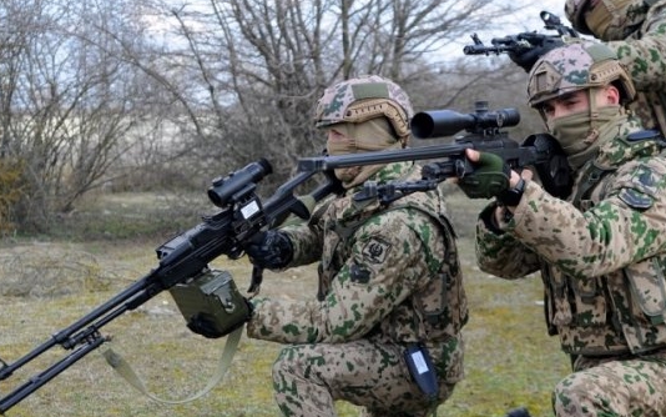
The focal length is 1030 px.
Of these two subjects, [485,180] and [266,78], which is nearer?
[485,180]

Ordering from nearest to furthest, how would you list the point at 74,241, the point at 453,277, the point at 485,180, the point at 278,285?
the point at 485,180
the point at 453,277
the point at 278,285
the point at 74,241

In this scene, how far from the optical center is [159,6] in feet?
42.8

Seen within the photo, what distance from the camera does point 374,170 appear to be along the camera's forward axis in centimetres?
394

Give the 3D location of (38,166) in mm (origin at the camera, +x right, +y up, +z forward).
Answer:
(-3935, 557, 13824)

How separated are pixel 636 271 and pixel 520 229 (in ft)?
1.69

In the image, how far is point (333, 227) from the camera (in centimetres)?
390

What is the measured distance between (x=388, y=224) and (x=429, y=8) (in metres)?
10.4

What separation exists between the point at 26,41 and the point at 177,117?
87.3 inches

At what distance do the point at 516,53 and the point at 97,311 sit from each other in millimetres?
2027

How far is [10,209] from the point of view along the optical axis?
1338 centimetres

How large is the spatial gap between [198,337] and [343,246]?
3.72m

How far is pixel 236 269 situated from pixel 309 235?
19.4 ft

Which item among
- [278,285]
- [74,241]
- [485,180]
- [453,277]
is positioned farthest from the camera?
[74,241]

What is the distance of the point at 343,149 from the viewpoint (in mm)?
3933

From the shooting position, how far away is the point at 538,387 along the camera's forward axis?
19.8 feet

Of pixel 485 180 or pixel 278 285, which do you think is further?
pixel 278 285

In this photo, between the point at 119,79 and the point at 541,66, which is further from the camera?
the point at 119,79

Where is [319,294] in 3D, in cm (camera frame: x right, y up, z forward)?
(-5, -33, 403)

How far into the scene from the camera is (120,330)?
747cm

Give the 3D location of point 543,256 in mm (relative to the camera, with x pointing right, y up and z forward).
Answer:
(675, -154, 3311)

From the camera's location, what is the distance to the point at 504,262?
376 centimetres

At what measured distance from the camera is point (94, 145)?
1458 centimetres
